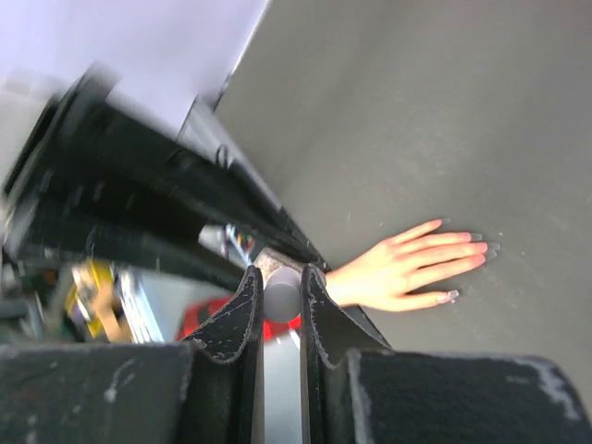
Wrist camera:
- I need the actual distance from the spot at pixel (302, 192) to the spot at pixel (423, 315), not the on-screen one. I need it in mm.
- 255 millimeters.
- I need the actual distance from the spot at pixel (428, 202) to the spot at pixel (49, 333), not the on-screen one. I need it in mm.
- 3748 millimeters.
- I need the actual distance from the spot at pixel (394, 346) to the spot at pixel (268, 267), not the on-screen one. I need it in mm.
- 349 millimeters.
- Depth to the spot at pixel (423, 315), please. I need it in mm.
- 434 millimeters.
- Is it the spot at pixel (268, 267) or the spot at pixel (428, 202) that's farther from the camera?
- The spot at pixel (428, 202).
